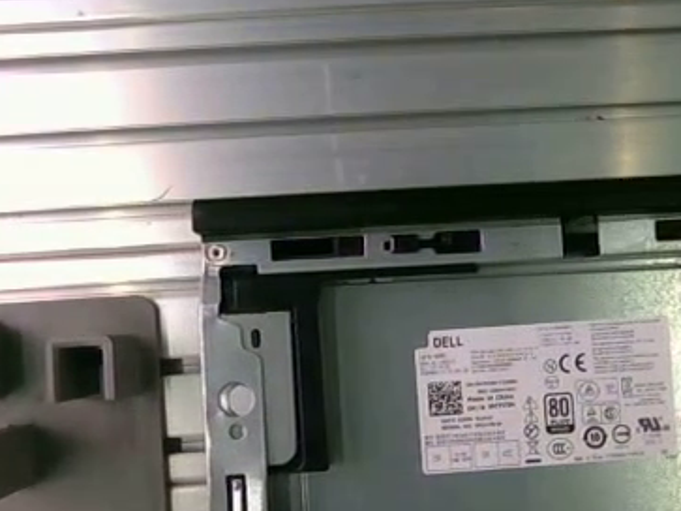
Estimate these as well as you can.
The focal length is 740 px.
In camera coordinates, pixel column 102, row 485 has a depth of 0.367m.
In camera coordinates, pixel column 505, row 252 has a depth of 0.213m.
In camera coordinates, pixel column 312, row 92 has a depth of 0.394m.
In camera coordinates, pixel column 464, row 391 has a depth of 0.218m.
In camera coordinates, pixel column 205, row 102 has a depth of 0.394m.
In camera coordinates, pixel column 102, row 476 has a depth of 0.368m.
